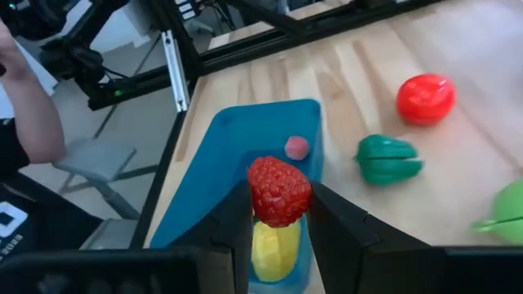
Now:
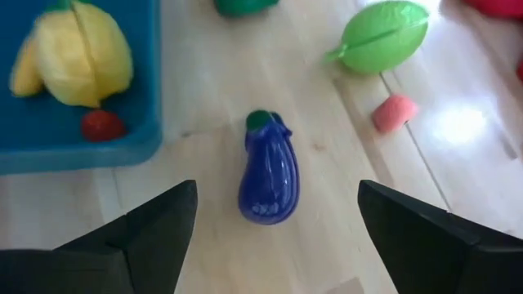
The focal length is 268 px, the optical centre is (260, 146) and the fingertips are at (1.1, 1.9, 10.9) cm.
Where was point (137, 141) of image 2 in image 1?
[287, 283]
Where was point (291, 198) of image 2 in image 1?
out of view
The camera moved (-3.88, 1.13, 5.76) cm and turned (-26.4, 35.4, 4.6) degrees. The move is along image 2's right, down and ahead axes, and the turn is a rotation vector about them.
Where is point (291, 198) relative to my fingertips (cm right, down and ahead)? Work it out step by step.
In image 1: out of view, so can't triangulate
Estimated depth ≈ 15.2 cm
Right of the camera = (x − centre x) × depth ÷ focal length = (291 − 260) × 15.2 ÷ 268 = 1.8 cm
Down from the camera = (y − centre y) × depth ÷ focal length = (198 − 146) × 15.2 ÷ 268 = 2.9 cm
From the fingertips = (right, down, depth) − fingertips = (1.8, 2.9, 15.2) − (1.1, 1.9, 10.9) = (0.7, 1.0, 4.3) cm
Would closing now pinch that exact spot? no
